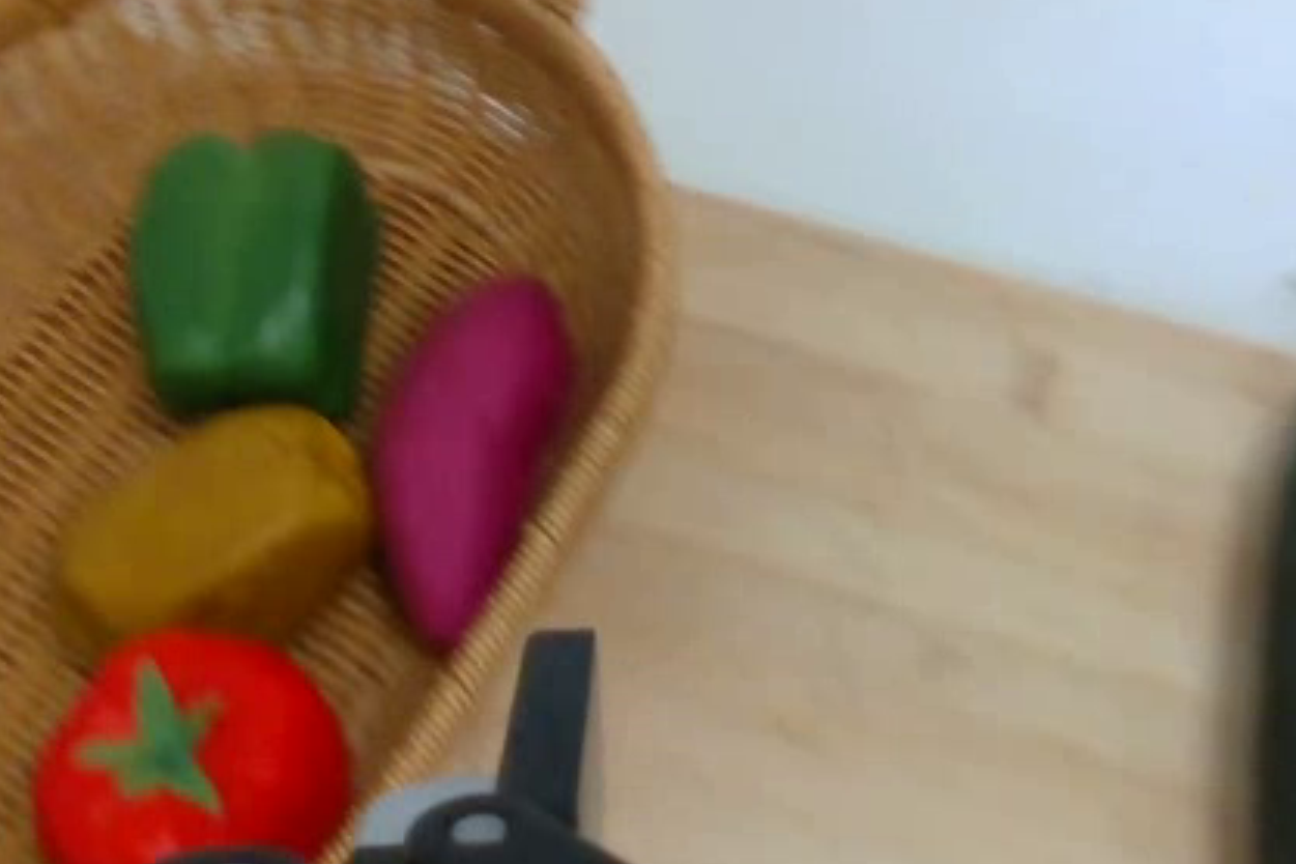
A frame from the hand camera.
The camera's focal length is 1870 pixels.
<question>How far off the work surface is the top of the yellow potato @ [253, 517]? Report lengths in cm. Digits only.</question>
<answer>6.9</answer>
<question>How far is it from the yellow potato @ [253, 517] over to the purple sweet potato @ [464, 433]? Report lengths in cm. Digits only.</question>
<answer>6.2</answer>
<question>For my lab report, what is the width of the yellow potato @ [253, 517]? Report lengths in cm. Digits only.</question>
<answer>8.5</answer>
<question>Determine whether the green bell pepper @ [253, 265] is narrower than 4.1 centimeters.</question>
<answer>no</answer>
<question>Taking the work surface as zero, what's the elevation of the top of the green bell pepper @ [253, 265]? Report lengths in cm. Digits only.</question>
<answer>8.6</answer>
